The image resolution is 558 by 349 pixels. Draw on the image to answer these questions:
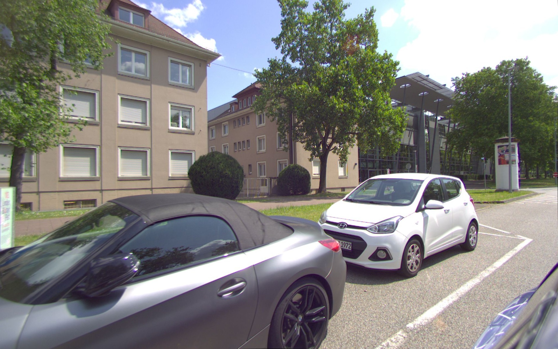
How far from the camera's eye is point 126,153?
20.8 metres

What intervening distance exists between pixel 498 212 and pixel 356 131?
16.3 metres

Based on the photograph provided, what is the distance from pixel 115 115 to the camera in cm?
2018

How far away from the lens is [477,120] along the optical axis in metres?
46.1

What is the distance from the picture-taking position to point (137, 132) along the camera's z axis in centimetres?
2111

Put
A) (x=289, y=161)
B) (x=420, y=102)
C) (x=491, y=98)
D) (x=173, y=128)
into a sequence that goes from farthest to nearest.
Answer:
(x=420, y=102), (x=491, y=98), (x=289, y=161), (x=173, y=128)

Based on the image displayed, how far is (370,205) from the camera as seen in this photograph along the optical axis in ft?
15.3

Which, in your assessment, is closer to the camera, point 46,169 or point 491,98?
point 46,169

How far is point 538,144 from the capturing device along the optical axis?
126ft

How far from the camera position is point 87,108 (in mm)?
19303

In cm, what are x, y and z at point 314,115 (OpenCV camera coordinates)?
(277, -375, 2019)

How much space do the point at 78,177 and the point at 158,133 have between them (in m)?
5.95

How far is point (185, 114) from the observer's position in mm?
27034

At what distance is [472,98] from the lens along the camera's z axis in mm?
43724

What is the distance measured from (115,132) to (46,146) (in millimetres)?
5965

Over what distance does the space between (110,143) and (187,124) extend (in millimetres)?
8649

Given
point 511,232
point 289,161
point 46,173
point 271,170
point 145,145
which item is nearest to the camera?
point 511,232

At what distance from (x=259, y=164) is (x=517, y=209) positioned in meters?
25.9

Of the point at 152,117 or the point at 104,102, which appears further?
the point at 152,117

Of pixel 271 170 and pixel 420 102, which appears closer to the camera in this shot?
pixel 271 170

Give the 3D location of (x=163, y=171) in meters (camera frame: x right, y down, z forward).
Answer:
(-8.59, 0.03, 22.19)

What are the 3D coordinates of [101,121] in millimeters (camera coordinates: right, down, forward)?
(-11799, -3246, 19614)

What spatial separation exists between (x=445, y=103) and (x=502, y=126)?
2546cm
